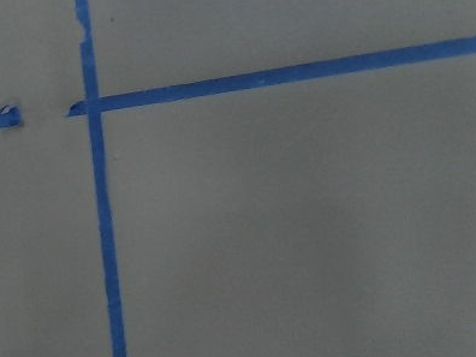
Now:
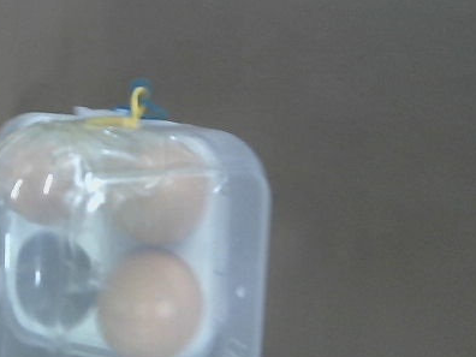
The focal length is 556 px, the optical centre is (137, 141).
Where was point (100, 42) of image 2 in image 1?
out of view
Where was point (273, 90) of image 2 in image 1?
out of view
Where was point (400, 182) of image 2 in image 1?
out of view
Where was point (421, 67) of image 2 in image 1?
out of view
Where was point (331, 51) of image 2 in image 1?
out of view
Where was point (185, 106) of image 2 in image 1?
out of view
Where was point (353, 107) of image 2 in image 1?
out of view
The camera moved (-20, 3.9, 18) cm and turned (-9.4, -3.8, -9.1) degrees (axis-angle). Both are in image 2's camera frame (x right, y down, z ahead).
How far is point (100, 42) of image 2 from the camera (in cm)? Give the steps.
Match in image 1: out of view, so can't triangulate
Estimated depth ≈ 27.4 cm
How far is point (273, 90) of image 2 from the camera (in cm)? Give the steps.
Match in image 1: out of view, so can't triangulate
Estimated depth ≈ 24.9 cm
